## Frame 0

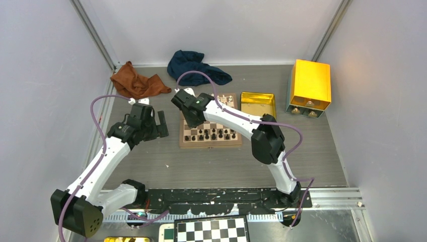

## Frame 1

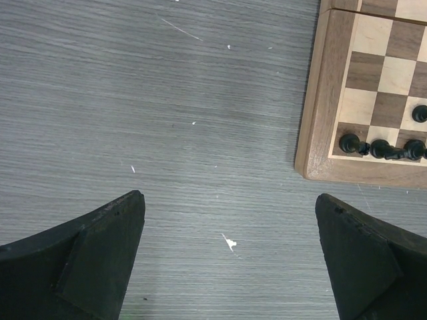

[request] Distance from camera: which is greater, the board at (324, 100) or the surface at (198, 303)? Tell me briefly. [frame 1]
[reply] That's the surface at (198, 303).
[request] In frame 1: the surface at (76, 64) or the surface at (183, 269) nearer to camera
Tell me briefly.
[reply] I'd say the surface at (76, 64).
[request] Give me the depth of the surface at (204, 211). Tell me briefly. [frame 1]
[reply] The camera is 0.283 meters from the surface at (204, 211).
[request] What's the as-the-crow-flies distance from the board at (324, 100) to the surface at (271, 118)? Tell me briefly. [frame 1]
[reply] The distance is about 0.050 meters.
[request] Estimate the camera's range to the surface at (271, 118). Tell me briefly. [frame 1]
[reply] That's 0.266 meters.
